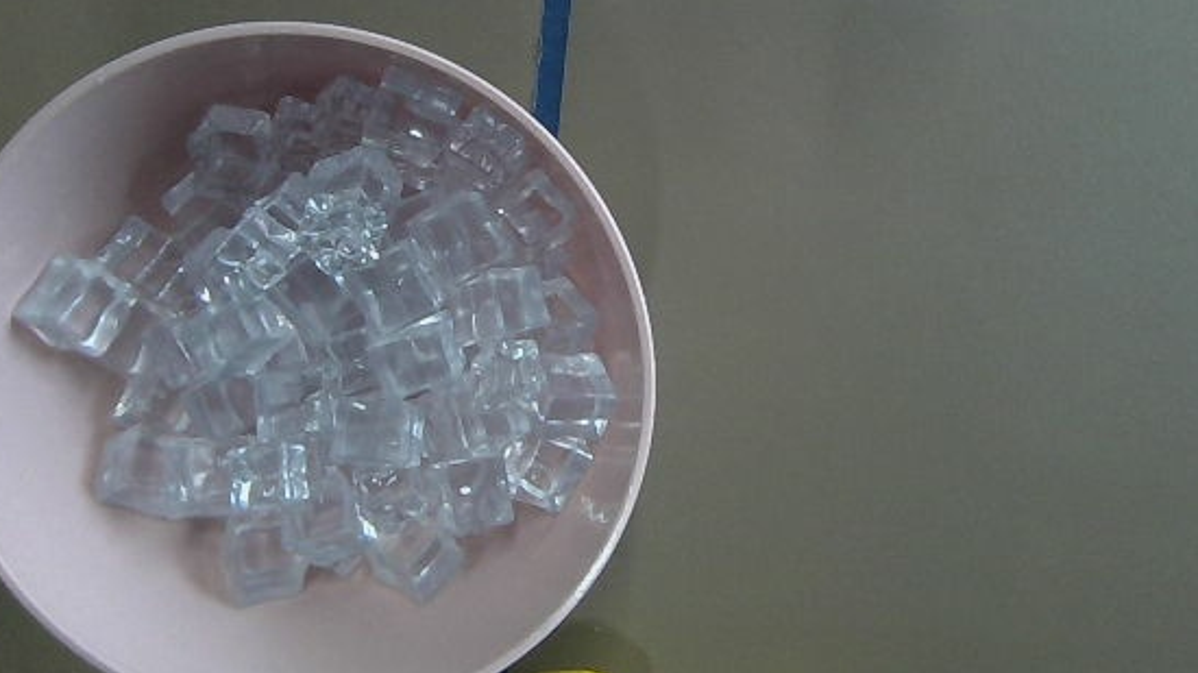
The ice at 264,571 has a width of 2.3 cm.
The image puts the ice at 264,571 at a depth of 33.5 cm.
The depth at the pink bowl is 31.3 cm.
